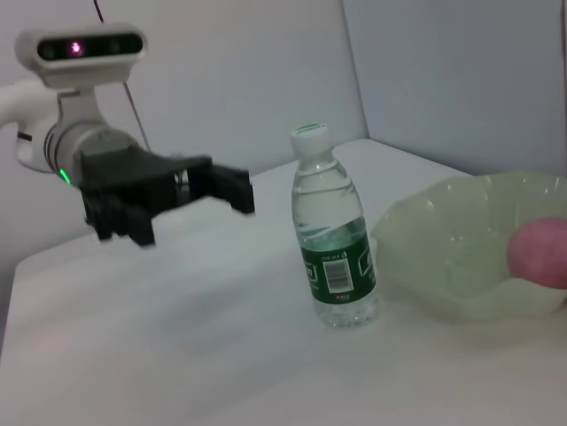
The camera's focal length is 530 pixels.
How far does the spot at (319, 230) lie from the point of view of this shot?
I'd estimate 43.5 cm.
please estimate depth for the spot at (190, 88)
Somewhere near 83.9 cm.
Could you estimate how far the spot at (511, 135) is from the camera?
The spot at (511, 135) sits about 63.7 cm away.
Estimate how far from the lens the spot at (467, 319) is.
That's 44.8 cm.
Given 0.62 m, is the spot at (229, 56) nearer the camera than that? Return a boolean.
false
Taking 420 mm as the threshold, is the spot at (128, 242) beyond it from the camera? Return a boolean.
true
